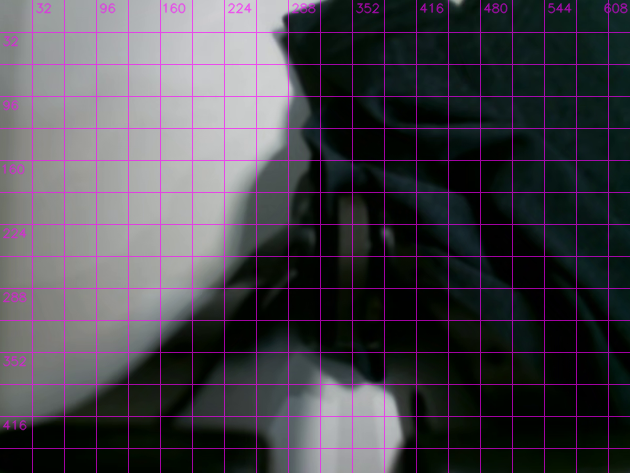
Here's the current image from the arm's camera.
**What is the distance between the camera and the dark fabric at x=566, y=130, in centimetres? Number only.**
14.0

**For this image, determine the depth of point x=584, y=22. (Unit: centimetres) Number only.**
14.3

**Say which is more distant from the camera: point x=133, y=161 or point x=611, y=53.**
point x=611, y=53

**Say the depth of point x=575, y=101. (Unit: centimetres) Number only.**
14.1

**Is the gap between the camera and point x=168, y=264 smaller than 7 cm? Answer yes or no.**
no

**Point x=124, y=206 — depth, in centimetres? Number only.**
11.0

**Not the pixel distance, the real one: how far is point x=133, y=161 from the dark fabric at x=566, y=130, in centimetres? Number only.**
16.2

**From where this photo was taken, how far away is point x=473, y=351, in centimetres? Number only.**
5.9

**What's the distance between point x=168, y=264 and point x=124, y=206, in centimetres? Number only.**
2.2

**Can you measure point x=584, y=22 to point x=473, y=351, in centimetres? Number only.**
16.3

